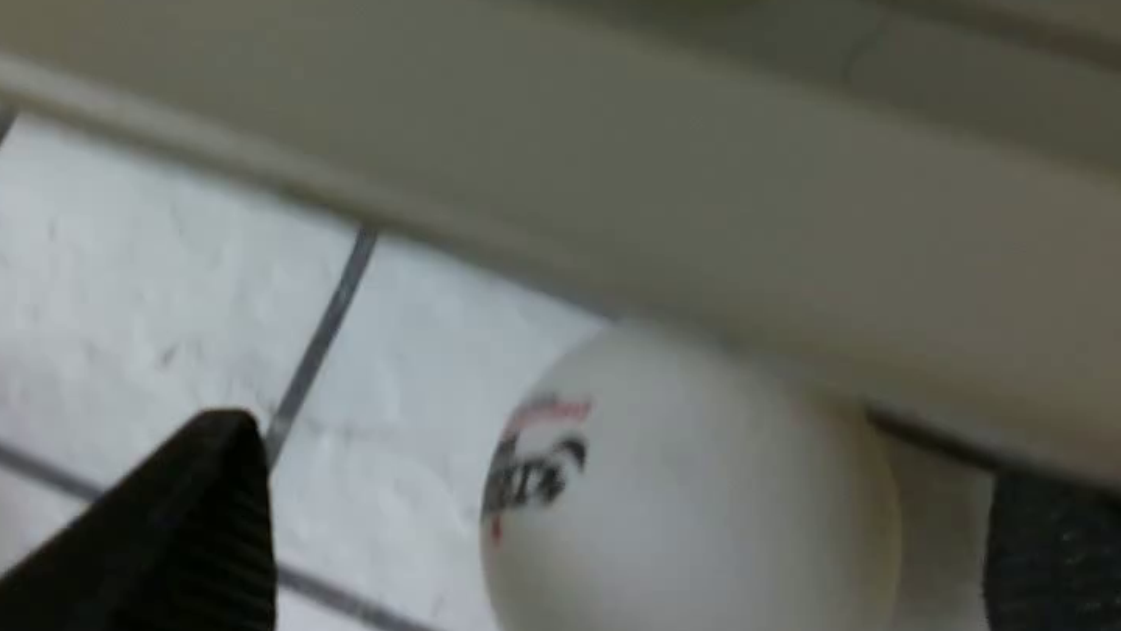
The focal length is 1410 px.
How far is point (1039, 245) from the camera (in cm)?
7.3
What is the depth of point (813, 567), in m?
0.12
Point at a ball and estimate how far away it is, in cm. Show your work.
Position in the image: (687, 493)
Edges: (484, 500), (896, 500)
Apparent size = 896 − 484 = 412 px
Actual size ≈ 3.8 cm
Depth = focal length × actual size ÷ apparent size = 1410 × 3.8 ÷ 412 = 13.0 cm
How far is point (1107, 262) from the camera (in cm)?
7.2
